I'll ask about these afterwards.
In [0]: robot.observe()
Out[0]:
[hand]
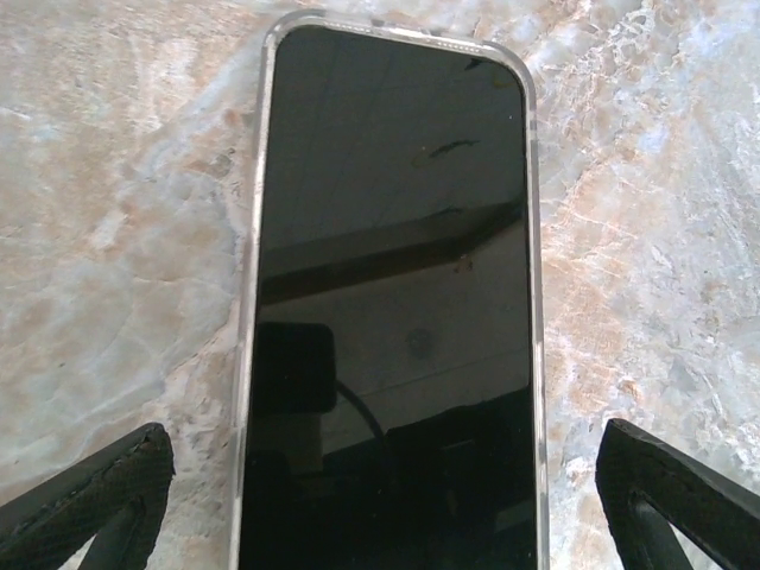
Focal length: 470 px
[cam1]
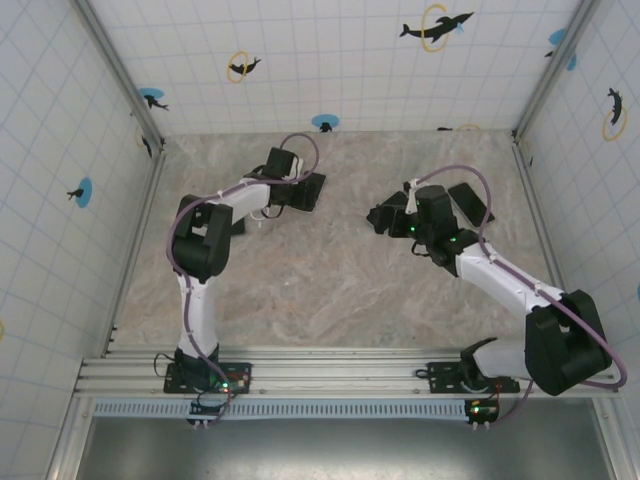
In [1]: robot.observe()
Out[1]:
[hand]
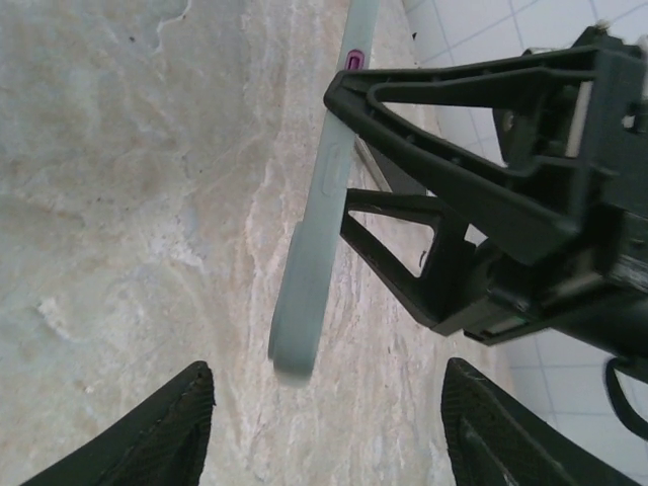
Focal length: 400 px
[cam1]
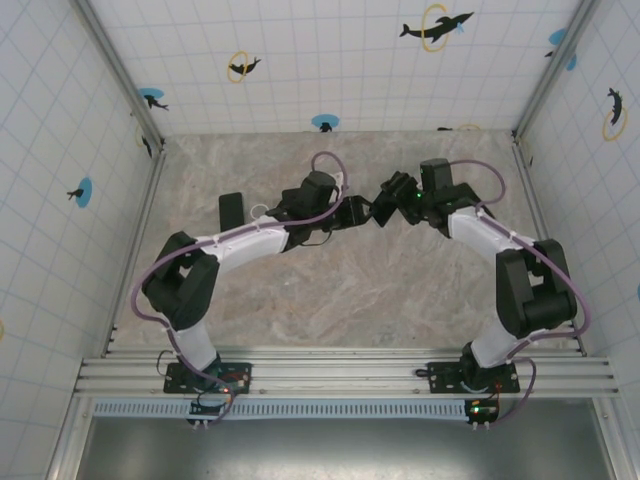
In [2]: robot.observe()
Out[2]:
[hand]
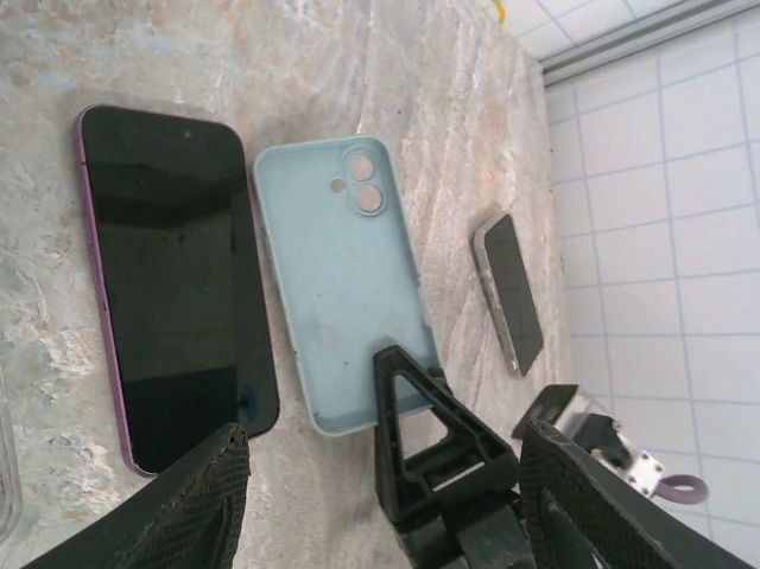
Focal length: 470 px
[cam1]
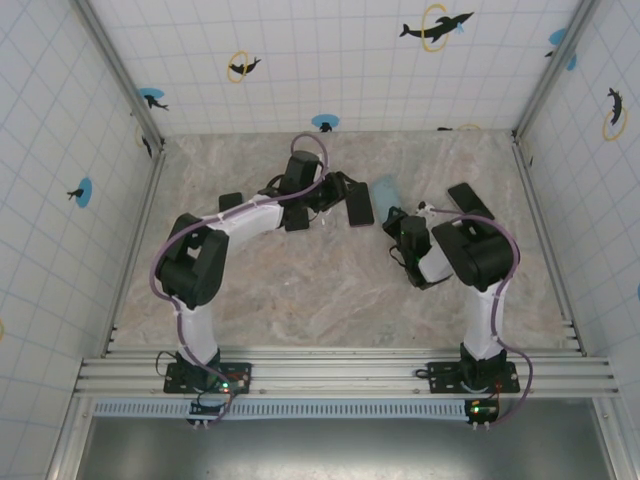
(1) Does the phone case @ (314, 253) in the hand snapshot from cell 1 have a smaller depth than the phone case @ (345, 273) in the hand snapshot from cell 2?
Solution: Yes
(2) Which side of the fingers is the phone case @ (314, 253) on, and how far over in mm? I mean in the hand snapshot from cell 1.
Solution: Left by 4 mm
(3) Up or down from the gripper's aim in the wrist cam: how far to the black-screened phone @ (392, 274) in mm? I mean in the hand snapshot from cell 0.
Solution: Up by 24 mm
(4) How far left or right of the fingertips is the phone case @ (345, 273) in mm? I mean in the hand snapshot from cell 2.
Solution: Left by 20 mm
